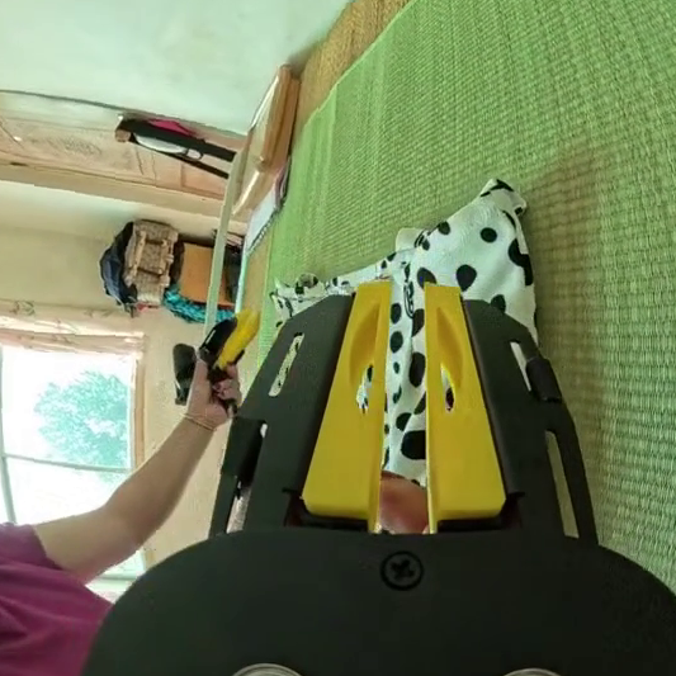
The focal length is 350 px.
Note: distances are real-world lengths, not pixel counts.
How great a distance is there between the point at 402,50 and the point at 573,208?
0.372 m

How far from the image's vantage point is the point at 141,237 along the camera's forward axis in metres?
2.144

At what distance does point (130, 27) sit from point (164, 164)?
1.013m

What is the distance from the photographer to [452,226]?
0.233 m

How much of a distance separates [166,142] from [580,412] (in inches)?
59.51

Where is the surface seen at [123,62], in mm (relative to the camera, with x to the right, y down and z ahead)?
(-712, -807, 786)

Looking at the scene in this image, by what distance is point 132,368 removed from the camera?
2.957 meters

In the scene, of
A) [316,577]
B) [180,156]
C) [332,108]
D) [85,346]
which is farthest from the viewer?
[85,346]

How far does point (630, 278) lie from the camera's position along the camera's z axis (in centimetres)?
15.1

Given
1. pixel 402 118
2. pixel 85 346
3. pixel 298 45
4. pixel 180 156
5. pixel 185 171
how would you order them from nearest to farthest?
1. pixel 402 118
2. pixel 298 45
3. pixel 180 156
4. pixel 185 171
5. pixel 85 346

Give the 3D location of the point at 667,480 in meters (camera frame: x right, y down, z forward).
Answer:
(0.164, 0.081, 0.124)

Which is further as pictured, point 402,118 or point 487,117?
point 402,118

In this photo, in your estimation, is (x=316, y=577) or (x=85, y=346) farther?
(x=85, y=346)

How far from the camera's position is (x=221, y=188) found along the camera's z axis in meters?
1.906

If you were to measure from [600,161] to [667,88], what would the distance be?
0.067m

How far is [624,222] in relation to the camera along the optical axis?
152 mm

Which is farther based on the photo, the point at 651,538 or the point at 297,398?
the point at 651,538

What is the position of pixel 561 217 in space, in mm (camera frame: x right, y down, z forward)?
(145, -77, 192)

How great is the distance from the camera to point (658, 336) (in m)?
0.136

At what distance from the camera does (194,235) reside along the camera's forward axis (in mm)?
2512

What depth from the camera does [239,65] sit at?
837 millimetres

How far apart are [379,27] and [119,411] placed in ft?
11.584

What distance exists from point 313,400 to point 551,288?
19.1 centimetres
